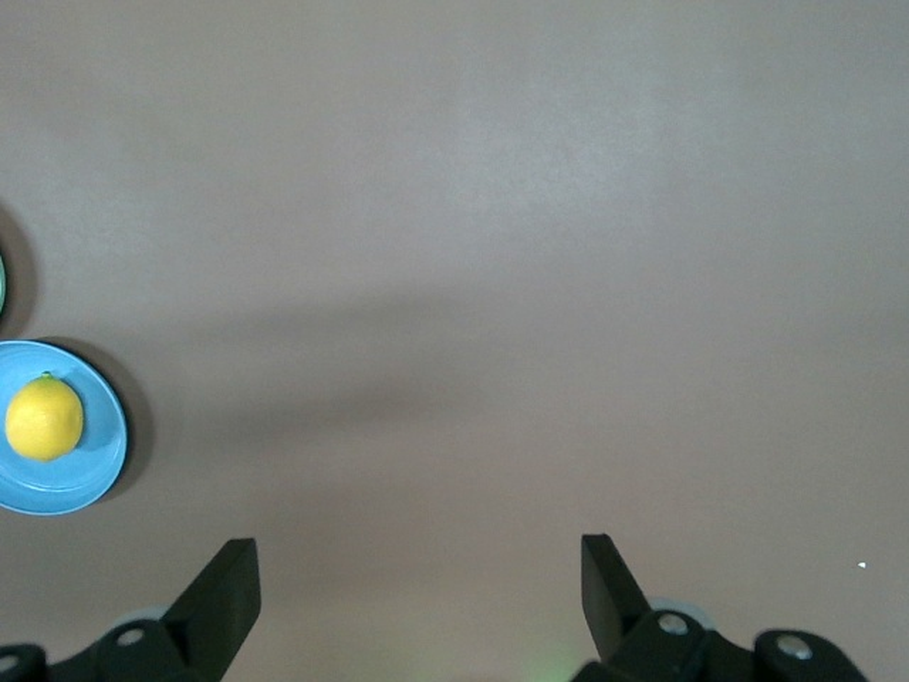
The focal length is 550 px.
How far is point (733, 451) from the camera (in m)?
0.613
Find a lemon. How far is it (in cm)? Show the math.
Pixel: (43, 418)
Opposite edges: (25, 386), (63, 454)
Size in pixels = sqrt((63 - 25)**2 + (454 - 386)**2) = 78 px
True size ~ 8.0 cm
Depth = focal length * true size / size in pixels = 550 * 8.0 / 78 = 56.4 cm
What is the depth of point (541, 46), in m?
0.526
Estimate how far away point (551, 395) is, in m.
0.600
